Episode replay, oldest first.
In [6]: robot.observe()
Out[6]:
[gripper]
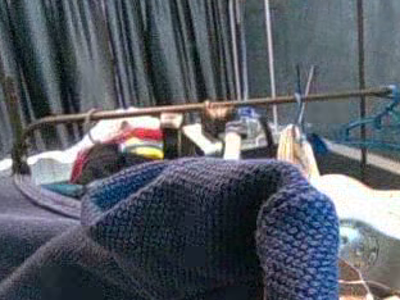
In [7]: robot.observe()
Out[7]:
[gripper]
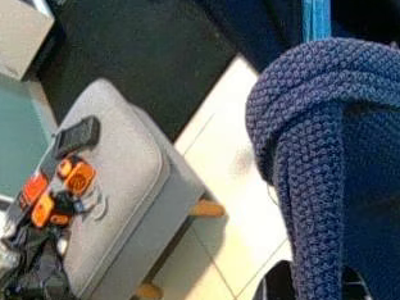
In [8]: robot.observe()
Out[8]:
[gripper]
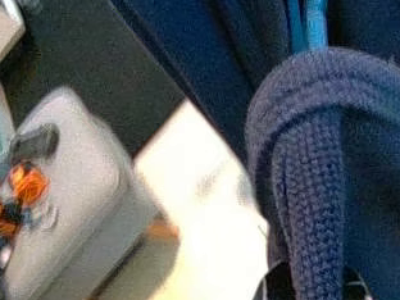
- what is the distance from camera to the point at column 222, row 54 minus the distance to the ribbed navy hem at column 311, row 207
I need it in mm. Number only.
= 43
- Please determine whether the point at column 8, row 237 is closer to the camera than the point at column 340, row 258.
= No.
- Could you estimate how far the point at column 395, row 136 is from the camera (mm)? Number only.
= 93
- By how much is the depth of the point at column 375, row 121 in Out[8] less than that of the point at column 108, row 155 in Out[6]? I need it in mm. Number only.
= 1047
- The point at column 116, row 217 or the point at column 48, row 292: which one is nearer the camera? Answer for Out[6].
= point at column 116, row 217
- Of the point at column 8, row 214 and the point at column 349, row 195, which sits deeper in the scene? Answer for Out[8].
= point at column 8, row 214
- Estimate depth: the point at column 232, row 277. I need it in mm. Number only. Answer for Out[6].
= 87
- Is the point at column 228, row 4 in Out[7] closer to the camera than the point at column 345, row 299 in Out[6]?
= No.
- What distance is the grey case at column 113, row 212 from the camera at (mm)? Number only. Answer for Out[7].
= 1207
